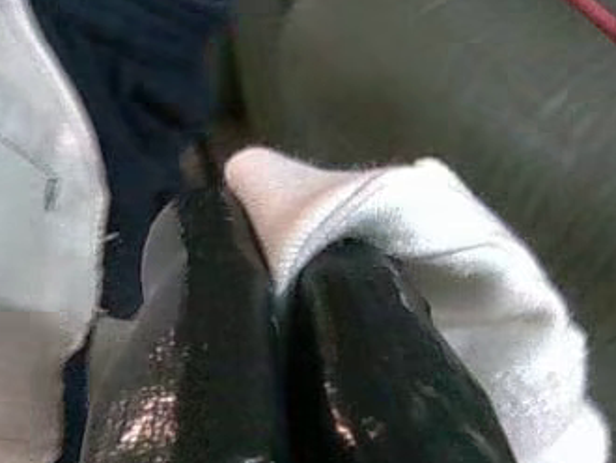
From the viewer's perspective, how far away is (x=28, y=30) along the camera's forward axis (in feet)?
0.78

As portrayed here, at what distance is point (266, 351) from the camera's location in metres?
0.07

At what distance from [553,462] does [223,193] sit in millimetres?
55

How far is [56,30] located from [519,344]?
0.21 metres

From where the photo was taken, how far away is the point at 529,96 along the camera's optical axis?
2.155ft

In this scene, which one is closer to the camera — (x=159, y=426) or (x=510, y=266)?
(x=159, y=426)

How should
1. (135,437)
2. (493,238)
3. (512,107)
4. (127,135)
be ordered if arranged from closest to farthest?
(135,437) → (493,238) → (127,135) → (512,107)

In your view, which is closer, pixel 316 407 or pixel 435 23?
pixel 316 407

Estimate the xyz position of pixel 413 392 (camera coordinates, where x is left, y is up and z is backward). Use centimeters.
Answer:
(-0.8, -1.3, -6.4)

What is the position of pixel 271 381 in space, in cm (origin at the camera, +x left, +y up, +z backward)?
(0.3, -1.3, -6.5)

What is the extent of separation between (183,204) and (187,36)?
22.4 cm

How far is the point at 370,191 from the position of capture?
0.08 meters

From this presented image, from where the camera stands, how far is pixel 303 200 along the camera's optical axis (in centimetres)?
8.4

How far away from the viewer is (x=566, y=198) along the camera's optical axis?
0.63 meters

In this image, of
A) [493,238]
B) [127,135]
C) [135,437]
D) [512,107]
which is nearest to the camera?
[135,437]

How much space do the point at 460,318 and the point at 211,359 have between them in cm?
4.4

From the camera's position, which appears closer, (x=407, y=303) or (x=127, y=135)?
(x=407, y=303)

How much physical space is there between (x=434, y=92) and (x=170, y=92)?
1.393 feet

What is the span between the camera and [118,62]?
0.28m

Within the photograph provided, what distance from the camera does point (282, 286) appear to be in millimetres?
77

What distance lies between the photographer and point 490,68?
67.7 centimetres

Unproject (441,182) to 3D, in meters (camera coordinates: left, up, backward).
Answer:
(-0.015, 0.006, -0.088)

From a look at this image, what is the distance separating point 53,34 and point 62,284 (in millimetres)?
88
